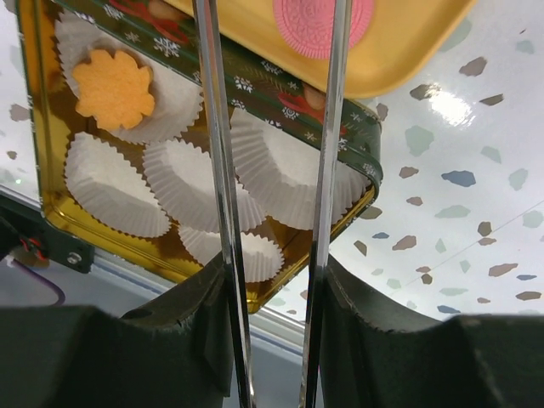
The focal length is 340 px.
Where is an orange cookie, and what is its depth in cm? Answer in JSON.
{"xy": [116, 97], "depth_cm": 18.5}
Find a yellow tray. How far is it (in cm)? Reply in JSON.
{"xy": [409, 30], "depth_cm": 14.8}
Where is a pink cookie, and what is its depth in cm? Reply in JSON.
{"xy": [303, 20], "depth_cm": 15.0}
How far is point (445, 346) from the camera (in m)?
0.03
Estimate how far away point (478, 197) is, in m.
0.20
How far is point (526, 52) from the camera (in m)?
0.15
